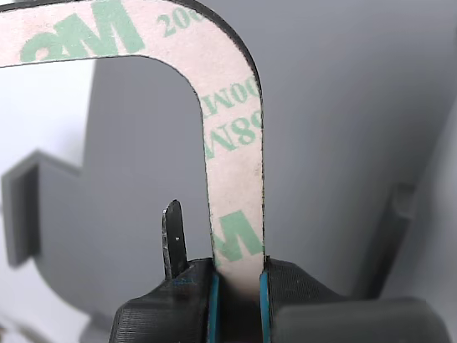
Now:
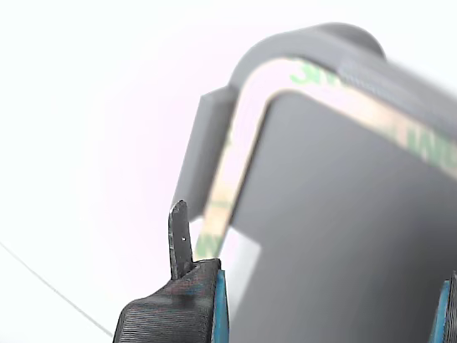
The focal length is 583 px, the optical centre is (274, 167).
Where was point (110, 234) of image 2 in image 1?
out of view
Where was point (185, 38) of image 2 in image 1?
out of view
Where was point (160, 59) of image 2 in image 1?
out of view
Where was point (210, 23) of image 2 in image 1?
out of view
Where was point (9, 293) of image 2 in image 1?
out of view
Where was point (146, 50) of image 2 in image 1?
out of view
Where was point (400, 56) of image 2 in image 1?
out of view
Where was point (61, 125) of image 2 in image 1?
out of view
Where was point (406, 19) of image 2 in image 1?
out of view
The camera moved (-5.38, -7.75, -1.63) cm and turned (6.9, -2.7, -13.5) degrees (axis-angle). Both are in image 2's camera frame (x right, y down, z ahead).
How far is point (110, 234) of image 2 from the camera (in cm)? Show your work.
Match in image 1: out of view, so can't triangulate
Estimated depth: about 34.8 cm
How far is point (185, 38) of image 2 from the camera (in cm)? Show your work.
Match in image 1: out of view, so can't triangulate
Estimated depth: about 29.2 cm
